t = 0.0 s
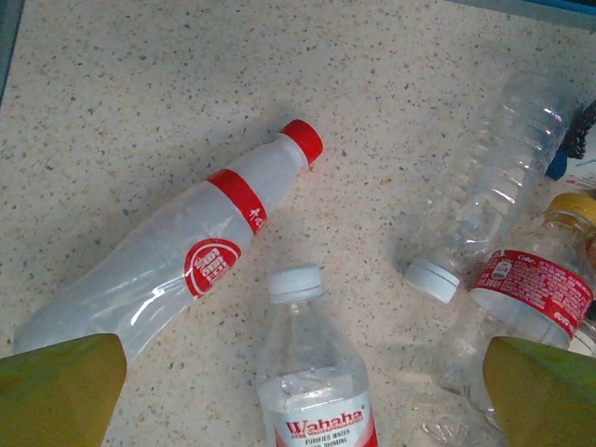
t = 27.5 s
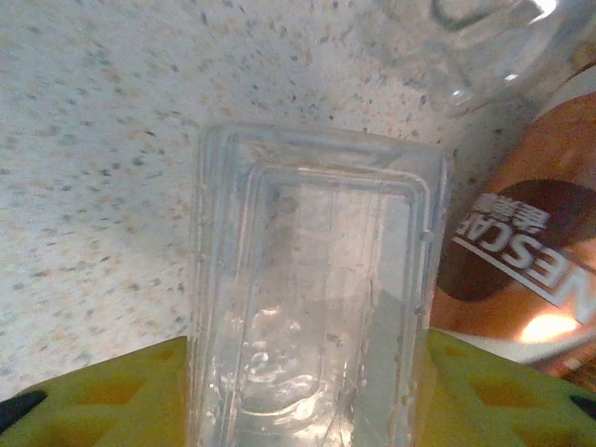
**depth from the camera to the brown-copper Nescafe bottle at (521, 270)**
10.5 cm

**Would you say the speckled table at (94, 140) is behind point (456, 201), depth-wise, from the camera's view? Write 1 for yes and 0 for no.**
0

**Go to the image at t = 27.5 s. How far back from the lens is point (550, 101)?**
12.4 cm

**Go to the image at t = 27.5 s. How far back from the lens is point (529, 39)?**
9.9 cm

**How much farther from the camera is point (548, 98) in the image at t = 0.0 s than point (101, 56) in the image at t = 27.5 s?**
10.0 cm

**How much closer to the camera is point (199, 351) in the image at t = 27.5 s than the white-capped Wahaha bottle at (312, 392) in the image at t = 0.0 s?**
9.2 cm

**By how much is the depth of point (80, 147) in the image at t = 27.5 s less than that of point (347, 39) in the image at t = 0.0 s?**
14.6 cm

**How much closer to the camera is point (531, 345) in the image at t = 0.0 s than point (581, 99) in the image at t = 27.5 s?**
2.8 cm

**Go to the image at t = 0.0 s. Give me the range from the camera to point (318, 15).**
27.4 cm

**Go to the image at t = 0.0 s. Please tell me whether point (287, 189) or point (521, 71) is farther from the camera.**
Point (521, 71)

